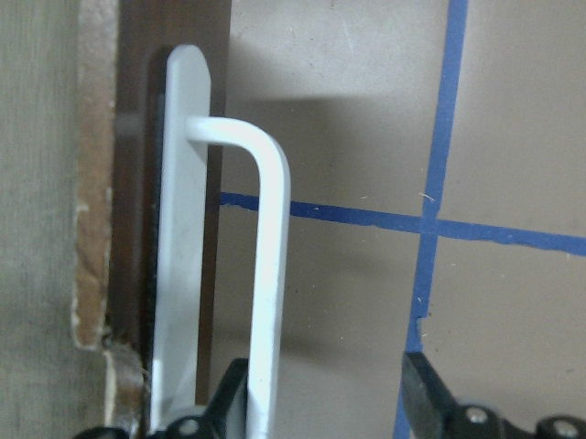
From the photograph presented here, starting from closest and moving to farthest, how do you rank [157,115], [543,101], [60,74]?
[157,115], [60,74], [543,101]

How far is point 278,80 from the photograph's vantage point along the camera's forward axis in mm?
272

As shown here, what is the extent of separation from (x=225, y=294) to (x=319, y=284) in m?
0.068

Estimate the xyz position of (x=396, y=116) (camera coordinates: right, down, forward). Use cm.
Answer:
(6.0, -6.1, 24.8)

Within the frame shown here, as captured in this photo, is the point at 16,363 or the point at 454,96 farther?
the point at 454,96

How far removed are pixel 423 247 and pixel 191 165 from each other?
0.149m

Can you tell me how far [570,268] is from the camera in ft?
0.729

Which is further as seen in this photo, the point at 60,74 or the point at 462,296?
the point at 462,296

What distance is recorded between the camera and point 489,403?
0.239 m

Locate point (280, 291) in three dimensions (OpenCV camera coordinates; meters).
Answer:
(-0.005, 0.024, 0.148)

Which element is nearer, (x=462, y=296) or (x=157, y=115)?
(x=157, y=115)

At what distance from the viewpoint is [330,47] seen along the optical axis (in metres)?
0.260

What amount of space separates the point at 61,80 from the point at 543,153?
238 millimetres

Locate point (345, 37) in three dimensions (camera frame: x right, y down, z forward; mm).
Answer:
(31, -111, 256)

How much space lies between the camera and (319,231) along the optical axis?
0.269m

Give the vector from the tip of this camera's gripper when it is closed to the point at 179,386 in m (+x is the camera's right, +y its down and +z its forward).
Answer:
(-0.056, 0.005, 0.001)

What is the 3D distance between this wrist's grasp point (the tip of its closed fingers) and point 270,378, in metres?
0.027

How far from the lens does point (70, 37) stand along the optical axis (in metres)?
0.183

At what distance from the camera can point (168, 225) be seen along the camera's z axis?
0.149 m

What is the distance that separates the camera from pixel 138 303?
143 millimetres

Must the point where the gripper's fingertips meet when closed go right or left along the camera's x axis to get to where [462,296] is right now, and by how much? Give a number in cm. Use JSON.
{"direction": "right", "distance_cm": 8.4}

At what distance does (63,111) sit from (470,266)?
0.722ft

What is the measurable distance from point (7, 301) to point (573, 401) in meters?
0.289

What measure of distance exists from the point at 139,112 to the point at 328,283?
0.168 metres

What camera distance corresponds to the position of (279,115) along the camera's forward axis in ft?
0.897

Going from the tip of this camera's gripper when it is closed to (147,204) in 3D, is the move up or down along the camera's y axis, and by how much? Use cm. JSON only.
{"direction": "up", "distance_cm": 6.3}

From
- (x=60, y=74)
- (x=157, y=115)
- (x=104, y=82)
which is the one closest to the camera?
(x=104, y=82)
